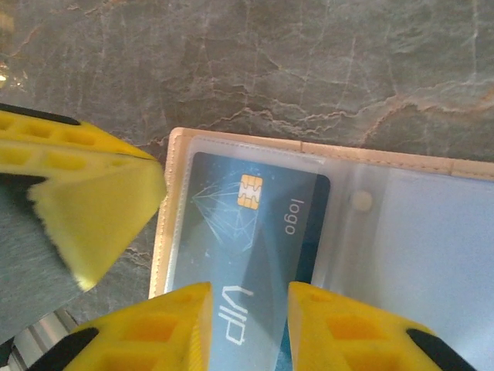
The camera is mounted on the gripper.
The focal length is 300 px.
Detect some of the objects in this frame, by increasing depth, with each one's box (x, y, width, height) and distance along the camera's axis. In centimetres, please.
blue VIP card: [171, 152, 159, 219]; 10.6 cm
beige card holder: [149, 128, 345, 170]; 12.9 cm

